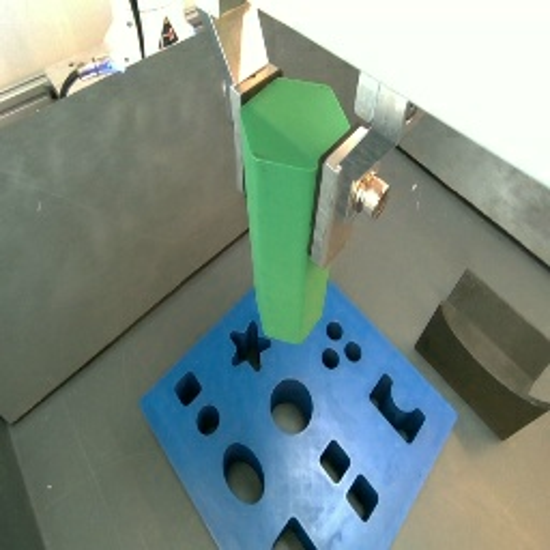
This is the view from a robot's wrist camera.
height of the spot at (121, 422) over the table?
Relative to the table, the height of the spot at (121, 422) is 0.0 cm.
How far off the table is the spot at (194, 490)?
Measured up from the table, the spot at (194, 490) is at 5.0 cm.
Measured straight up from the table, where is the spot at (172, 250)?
Relative to the table, the height of the spot at (172, 250) is 3.4 cm.
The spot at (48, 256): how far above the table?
Measured up from the table, the spot at (48, 256) is at 8.7 cm.
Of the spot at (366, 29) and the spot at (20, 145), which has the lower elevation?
Of the spot at (366, 29) and the spot at (20, 145), the spot at (20, 145) is lower.
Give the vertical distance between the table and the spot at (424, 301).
The spot at (424, 301) is 0.0 cm above the table.
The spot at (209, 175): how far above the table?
The spot at (209, 175) is 6.7 cm above the table.
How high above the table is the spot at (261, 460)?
Relative to the table, the height of the spot at (261, 460) is 5.0 cm.
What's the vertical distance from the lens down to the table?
The lens's height over the table is 37.4 cm.
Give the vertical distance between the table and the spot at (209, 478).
Relative to the table, the height of the spot at (209, 478) is 5.0 cm.
